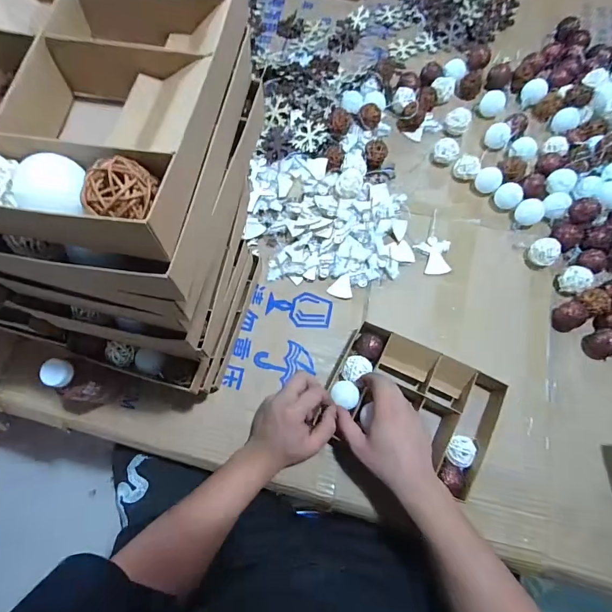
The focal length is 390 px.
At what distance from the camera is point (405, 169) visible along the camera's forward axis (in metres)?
0.737

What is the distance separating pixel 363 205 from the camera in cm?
64.4

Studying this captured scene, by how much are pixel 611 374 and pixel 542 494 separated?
0.207 m

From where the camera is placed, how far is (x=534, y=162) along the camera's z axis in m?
0.708

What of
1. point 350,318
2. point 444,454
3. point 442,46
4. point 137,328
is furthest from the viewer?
point 442,46

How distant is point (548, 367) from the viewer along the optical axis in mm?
593

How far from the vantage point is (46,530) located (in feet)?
3.488

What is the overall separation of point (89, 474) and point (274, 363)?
0.953 m

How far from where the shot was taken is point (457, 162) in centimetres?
69.4

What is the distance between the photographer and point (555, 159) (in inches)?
27.55

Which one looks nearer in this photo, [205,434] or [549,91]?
[205,434]

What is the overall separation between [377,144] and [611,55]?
0.457m

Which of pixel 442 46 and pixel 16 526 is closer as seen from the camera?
pixel 442 46

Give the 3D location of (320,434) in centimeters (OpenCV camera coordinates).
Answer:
(1.5, 16.4, 48.1)

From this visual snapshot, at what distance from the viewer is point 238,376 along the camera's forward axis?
559 mm

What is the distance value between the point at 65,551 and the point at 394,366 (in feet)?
3.817

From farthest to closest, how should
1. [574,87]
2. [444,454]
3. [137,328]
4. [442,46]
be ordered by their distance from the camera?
[442,46] → [574,87] → [444,454] → [137,328]

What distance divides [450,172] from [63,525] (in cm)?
137.0

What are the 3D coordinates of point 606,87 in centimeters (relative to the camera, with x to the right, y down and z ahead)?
(49.0, -35.5, 72.3)

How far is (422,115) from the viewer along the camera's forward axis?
71.1 centimetres

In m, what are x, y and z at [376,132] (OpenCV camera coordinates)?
(0.117, -0.300, 0.723)

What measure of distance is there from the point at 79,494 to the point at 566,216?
1387 mm

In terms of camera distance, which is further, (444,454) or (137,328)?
(444,454)
